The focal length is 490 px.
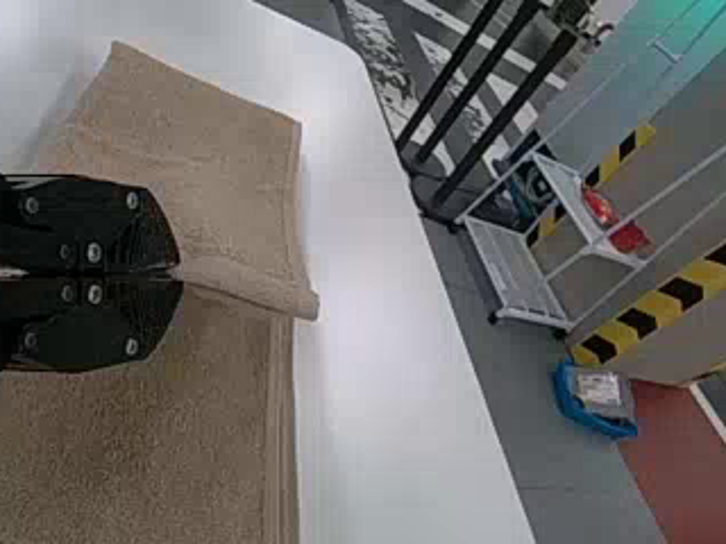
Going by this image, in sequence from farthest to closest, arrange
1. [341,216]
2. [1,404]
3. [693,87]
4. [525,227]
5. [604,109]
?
[525,227] > [604,109] > [693,87] > [341,216] > [1,404]

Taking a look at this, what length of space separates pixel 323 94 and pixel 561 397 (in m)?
1.615

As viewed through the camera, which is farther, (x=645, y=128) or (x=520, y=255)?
(x=520, y=255)

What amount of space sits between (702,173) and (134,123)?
6.618ft

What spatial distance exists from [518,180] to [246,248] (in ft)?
8.302

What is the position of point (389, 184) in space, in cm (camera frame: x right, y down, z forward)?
(2.8, -9.7, 54.9)

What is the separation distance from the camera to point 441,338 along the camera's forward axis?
1.376 ft

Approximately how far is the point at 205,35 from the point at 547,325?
1963 millimetres

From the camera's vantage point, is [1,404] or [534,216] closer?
[1,404]

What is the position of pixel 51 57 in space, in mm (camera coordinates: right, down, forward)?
(-264, -181, 403)

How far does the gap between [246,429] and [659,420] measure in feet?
7.880

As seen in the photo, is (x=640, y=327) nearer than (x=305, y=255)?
No

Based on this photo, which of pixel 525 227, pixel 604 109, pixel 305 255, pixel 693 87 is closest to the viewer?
pixel 305 255

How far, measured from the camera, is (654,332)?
1916mm

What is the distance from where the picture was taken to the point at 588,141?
2291 millimetres

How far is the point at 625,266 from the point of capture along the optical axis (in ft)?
6.483

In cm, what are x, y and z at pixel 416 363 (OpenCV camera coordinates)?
(4.1, 7.1, 38.5)

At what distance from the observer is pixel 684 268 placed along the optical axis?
1.786m

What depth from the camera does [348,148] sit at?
55.9cm

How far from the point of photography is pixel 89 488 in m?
0.217

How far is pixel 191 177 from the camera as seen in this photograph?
359mm

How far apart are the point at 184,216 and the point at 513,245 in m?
2.186

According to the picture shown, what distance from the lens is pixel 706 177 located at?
1787mm
